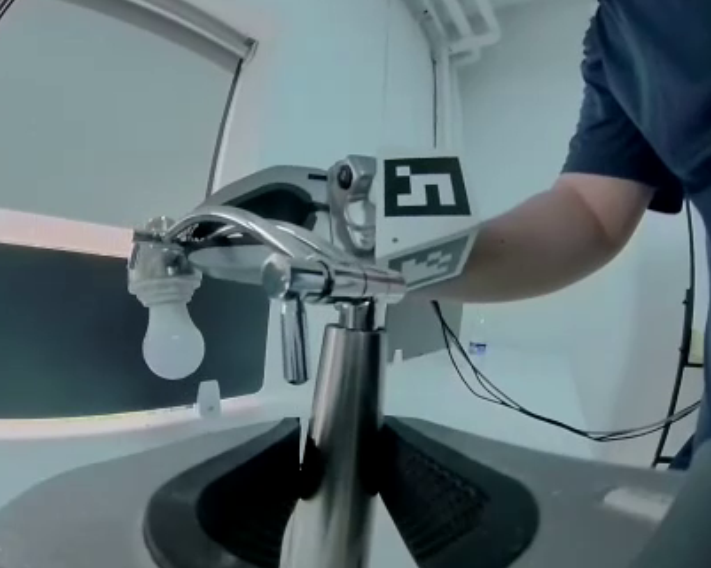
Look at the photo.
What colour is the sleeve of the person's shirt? Dark blue
i need the depth for the point at column 133, row 393
No need to be exact. 32 centimeters
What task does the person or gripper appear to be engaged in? Handling a light bulb
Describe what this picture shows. A wide-angle view shows a metal post with dark gripper fingers around it, a white bulb hanging from a fitting, a black-and-white marker, and a person's arm in a pale room.
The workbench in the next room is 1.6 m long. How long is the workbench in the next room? The workbench in the next room is 1.6 m long.
